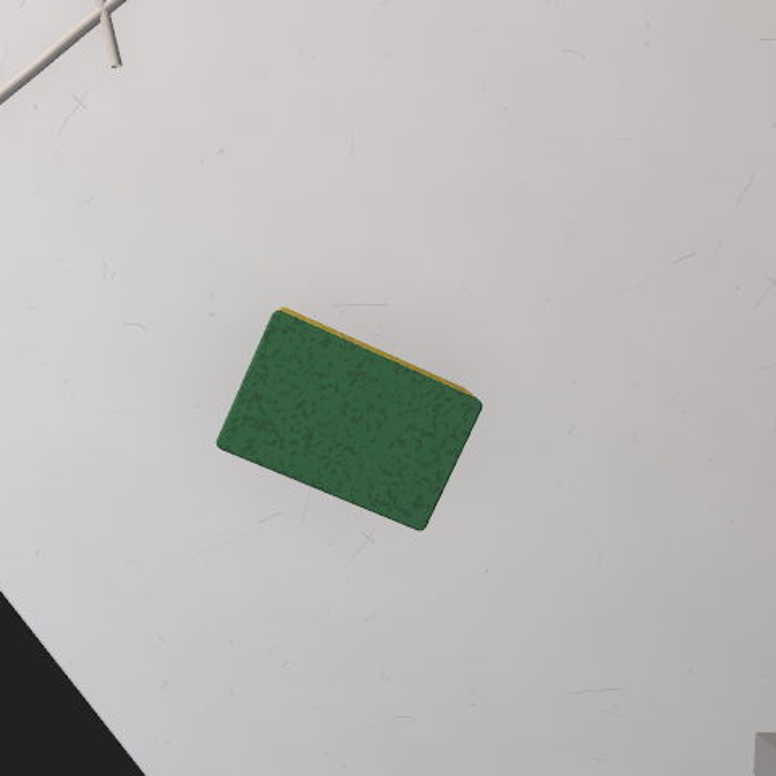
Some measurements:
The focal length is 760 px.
For the TCP to aim directly at point (757, 408), the required in-plane correction is 17.0 cm right and 1.1 cm up.
The remaining forward travel before the fingers are even with the sponge is 19.5 cm.
Only counting the approach direction, point (757, 408) is forward of the fingertip plane by 24.6 cm.
